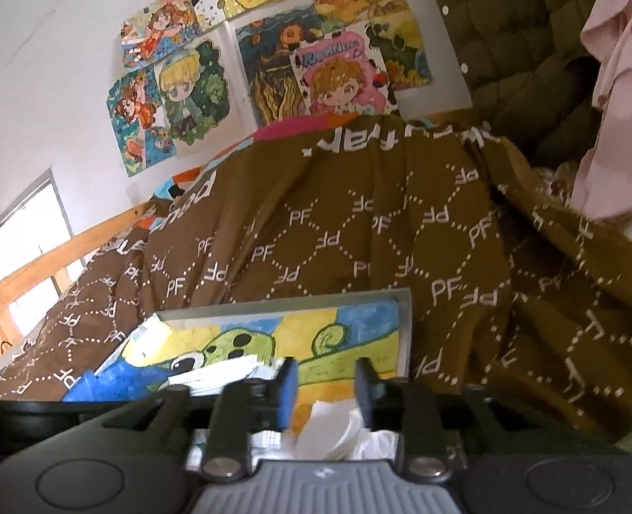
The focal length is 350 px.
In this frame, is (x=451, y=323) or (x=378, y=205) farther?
(x=378, y=205)

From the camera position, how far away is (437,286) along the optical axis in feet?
1.112

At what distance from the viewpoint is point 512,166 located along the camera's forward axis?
45.0 centimetres

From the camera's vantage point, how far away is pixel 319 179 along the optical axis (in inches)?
21.20

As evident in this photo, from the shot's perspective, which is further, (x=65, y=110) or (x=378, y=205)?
(x=65, y=110)

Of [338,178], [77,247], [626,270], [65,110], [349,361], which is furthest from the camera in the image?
[65,110]

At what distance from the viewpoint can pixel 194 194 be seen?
0.661 meters

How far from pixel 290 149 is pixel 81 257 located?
57.6 cm

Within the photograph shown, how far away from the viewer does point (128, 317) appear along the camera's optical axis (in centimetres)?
49.3

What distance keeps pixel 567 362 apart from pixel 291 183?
1.462ft

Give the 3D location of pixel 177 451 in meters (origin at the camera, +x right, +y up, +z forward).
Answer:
(-0.027, -0.036, 0.055)

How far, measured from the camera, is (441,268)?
35.0 cm

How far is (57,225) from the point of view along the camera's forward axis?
135.1 cm

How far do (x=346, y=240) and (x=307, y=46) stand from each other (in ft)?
2.415

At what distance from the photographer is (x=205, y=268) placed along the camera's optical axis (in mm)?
486

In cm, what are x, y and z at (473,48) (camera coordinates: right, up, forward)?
(30.4, 41.8, 54.9)

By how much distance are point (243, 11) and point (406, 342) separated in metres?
1.066

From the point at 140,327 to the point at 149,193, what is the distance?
89.6cm

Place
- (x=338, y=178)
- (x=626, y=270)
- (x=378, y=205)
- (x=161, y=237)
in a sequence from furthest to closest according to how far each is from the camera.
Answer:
1. (x=161, y=237)
2. (x=338, y=178)
3. (x=378, y=205)
4. (x=626, y=270)

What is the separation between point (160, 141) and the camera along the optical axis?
3.572 ft

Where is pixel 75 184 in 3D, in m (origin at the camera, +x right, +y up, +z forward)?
(-1.049, 0.333, 1.238)

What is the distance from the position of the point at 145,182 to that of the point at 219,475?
1.306 m

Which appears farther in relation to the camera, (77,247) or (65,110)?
(65,110)
